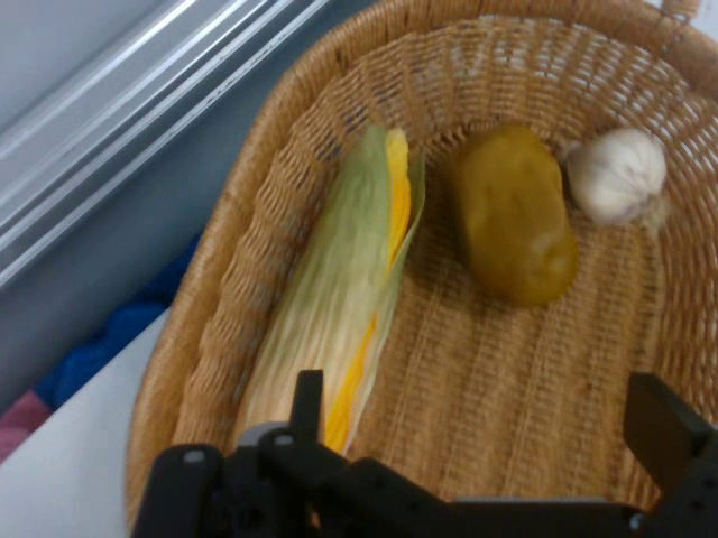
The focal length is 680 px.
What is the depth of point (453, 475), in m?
0.325
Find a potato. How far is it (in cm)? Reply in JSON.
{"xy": [516, 213], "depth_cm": 31.7}
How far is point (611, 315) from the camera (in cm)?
34.9
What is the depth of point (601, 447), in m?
0.327
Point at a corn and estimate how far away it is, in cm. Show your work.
Pixel: (324, 313)
Edge pixels: (290, 277), (392, 314)
Span in the image = sqrt((392 - 290)^2 + (314 - 277)^2) = 109 px
Real span ≈ 5.2 cm
Depth = focal length * real span / span in the image = 680 * 5.2 / 109 = 32.4 cm
